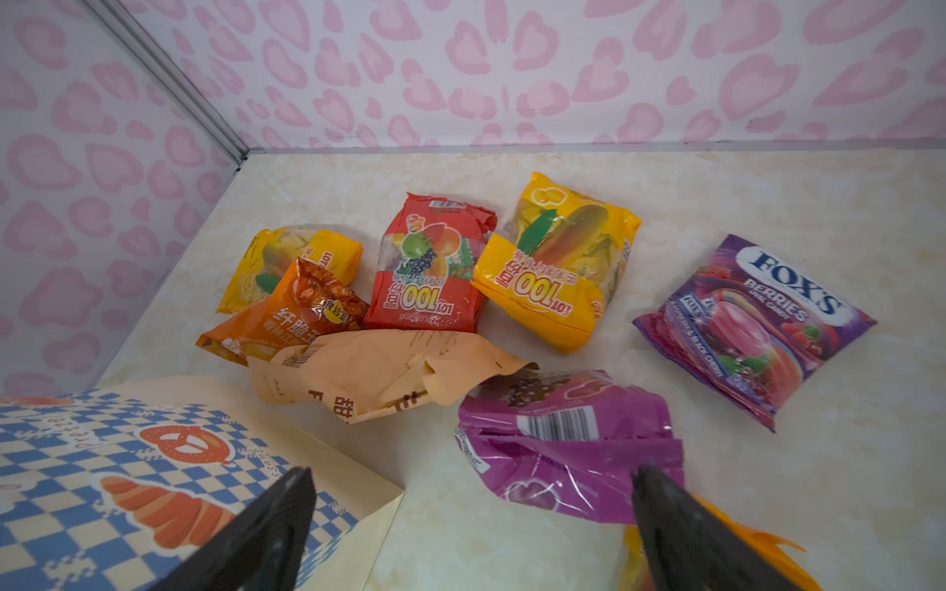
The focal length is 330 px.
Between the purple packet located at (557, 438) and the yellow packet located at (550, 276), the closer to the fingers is the purple packet.
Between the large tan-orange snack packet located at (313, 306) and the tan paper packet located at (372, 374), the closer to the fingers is the tan paper packet.
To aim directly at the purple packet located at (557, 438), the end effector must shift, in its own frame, down.
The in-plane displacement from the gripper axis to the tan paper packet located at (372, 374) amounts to 8.3 cm left and 10.1 cm down.
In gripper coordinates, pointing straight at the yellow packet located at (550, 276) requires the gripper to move down.
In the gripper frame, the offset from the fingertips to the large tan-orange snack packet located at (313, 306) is 16.1 cm left, 7.8 cm down and 24.7 cm forward.
